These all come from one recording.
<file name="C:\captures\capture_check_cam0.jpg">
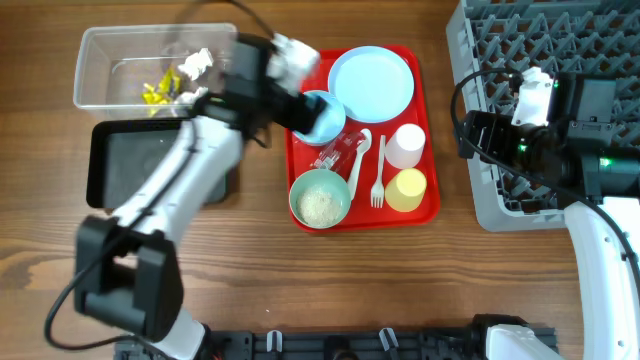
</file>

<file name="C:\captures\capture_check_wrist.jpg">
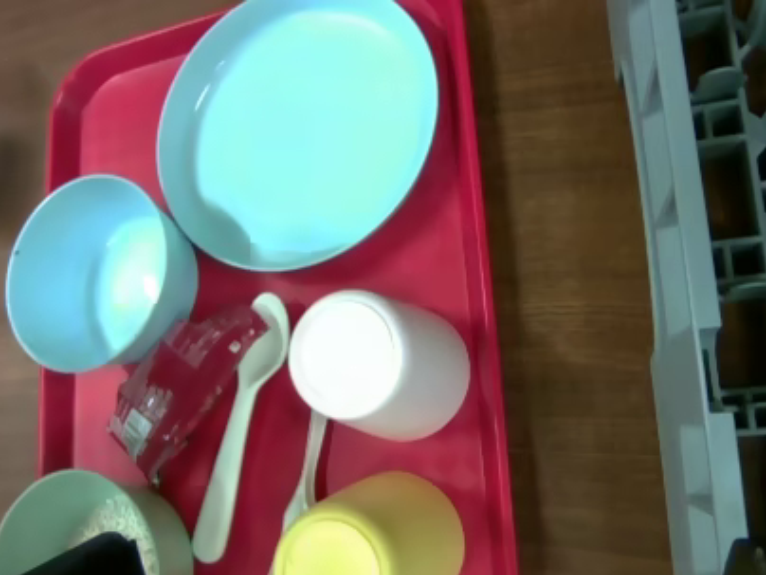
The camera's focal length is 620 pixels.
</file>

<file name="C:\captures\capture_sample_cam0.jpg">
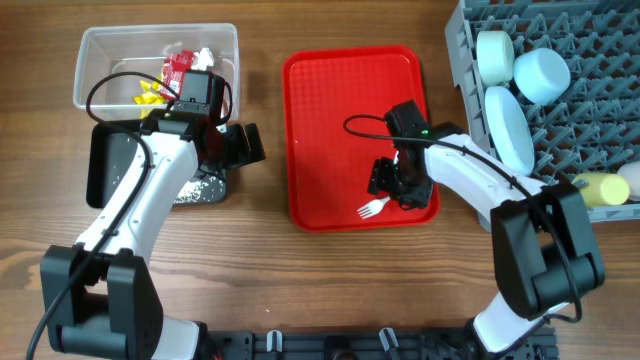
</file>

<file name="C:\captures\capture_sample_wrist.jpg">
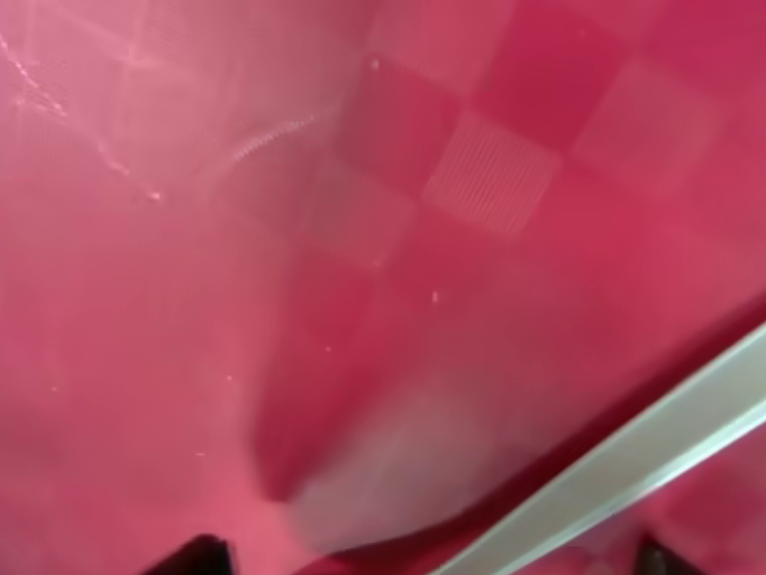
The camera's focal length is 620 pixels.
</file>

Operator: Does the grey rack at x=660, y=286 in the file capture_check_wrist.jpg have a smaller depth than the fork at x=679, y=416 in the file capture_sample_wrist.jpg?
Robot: No.
